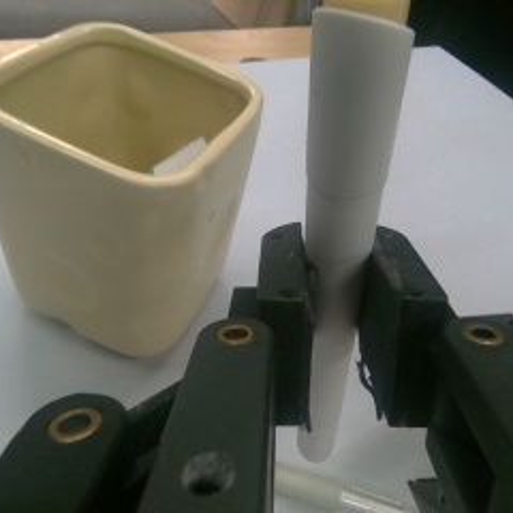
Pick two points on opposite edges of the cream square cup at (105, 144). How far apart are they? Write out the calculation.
Real span ~ 12.5 cm
Endpoints: (37, 308), (150, 36)
Span in pixels = sqrt((150 - 37)**2 + (308 - 36)**2) = 295 px
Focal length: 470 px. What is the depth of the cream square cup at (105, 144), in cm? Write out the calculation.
Depth = focal length * real span / span in pixels = 470 * 12.5 / 295 = 19.9 cm
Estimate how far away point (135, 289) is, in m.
0.17
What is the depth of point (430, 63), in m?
0.53
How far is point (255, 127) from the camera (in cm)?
17.8
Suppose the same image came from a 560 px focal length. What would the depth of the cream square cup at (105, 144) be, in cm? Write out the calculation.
Depth = focal length * real span / span in pixels = 560 * 12.5 / 295 = 23.7 cm
